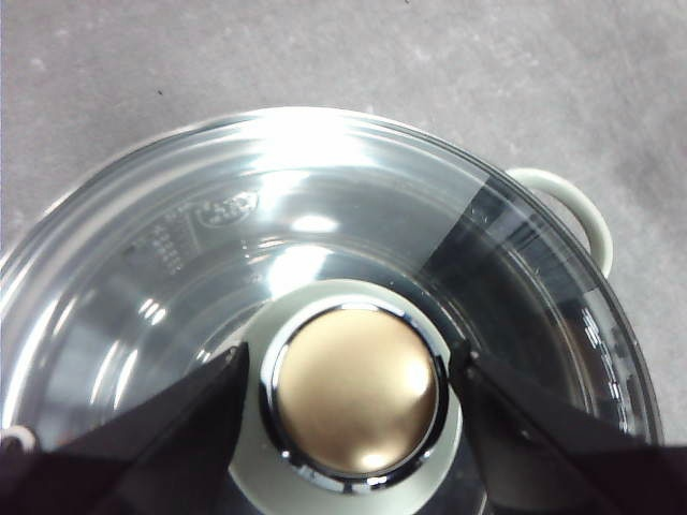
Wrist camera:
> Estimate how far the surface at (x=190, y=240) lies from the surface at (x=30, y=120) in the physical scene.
22.5 cm.
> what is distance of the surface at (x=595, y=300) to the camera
20.3 cm.
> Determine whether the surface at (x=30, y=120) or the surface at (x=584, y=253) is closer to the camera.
The surface at (x=584, y=253).
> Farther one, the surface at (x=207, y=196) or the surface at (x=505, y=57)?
The surface at (x=505, y=57).
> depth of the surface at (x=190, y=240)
20.9 cm.
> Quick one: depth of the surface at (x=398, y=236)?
23.2 cm.
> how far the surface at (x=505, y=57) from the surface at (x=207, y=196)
33.6 cm.
